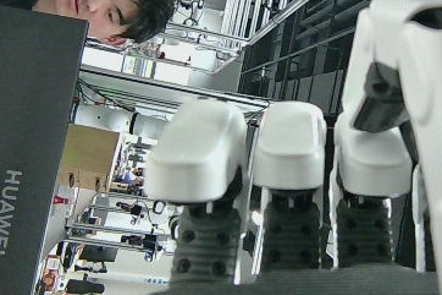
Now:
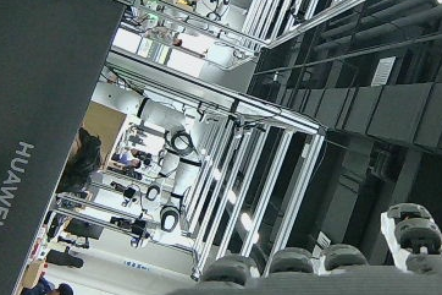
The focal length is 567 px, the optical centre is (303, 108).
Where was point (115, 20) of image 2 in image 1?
[79, 36]
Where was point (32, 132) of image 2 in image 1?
[17, 159]
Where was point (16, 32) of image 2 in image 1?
out of view
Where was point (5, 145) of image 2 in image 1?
out of view
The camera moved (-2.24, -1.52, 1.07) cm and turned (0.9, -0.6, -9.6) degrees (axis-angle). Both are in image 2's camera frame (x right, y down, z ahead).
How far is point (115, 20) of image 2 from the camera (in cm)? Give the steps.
Same point in image 1: (79, 36)
Lens distortion: small
Corrected for the turn = (79, 36) rotated by (-0.9, 0.6, 9.6) degrees = (101, 10)
Parallax in x = 101 - 115 = -14 px
Pixels from centre = 101 - 303 = -202 px
Depth = (focal length * move right - pixels from centre * move ahead) / parallax = (567 * (-2.24) - (-202) * 1.07) / (-14) = (-1270.08 - (-216.14)) / (-14) = -1053.94 / (-14) = 75.3 cm
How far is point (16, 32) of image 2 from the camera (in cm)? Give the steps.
Same point in image 1: out of view, so can't triangulate
Depth by eye ≈ 73.3 cm
